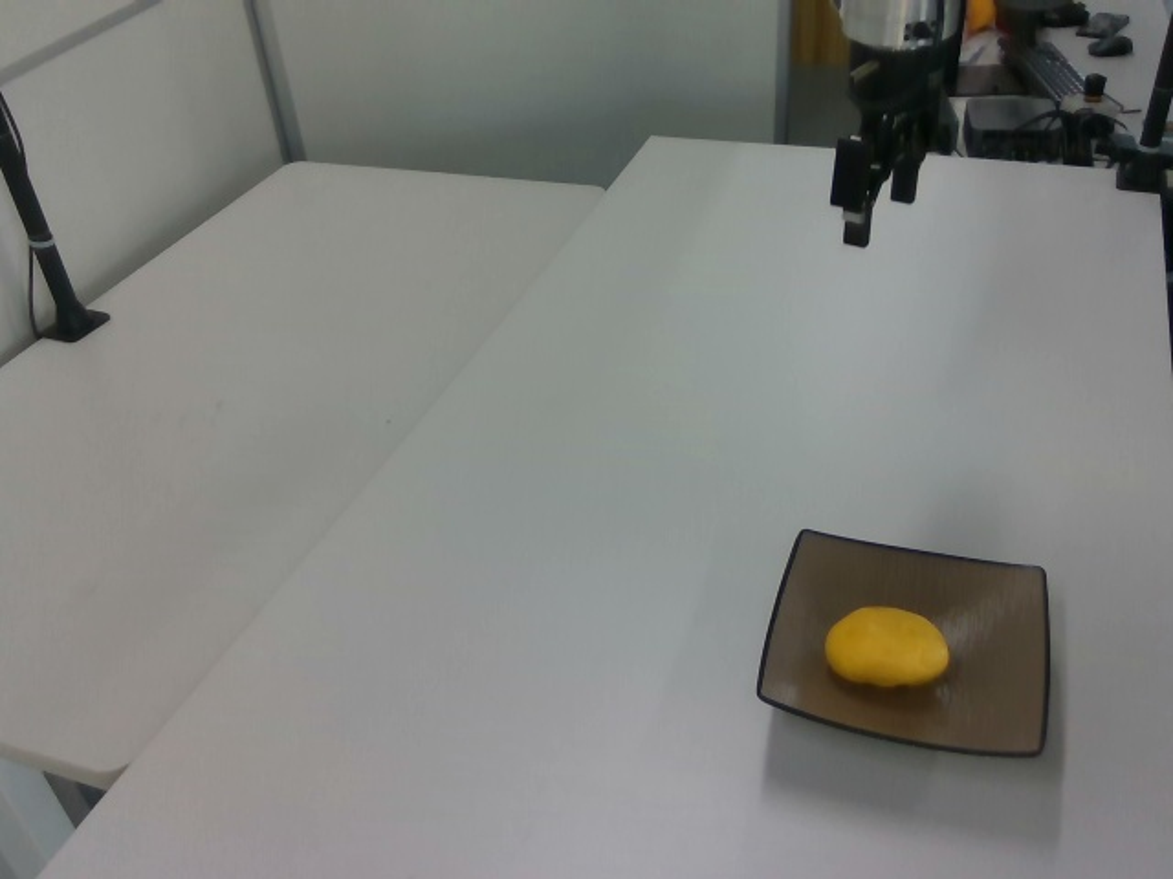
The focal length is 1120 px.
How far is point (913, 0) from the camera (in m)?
0.834
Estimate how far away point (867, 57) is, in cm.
88.4
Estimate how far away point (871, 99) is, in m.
0.897
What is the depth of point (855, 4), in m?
0.862
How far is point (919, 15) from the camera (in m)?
0.841
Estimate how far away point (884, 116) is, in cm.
89.9
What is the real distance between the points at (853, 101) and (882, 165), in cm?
5.8
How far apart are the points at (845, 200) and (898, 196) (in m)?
0.124
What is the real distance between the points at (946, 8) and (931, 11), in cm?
1.4
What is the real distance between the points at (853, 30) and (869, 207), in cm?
14.3
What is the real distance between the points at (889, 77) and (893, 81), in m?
0.004
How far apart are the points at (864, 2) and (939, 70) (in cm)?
8.7
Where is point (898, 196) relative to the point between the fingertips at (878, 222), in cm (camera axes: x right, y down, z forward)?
2.5, -2.8, 2.4
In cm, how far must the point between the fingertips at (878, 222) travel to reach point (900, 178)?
5.0
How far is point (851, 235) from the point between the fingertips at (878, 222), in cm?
5.5
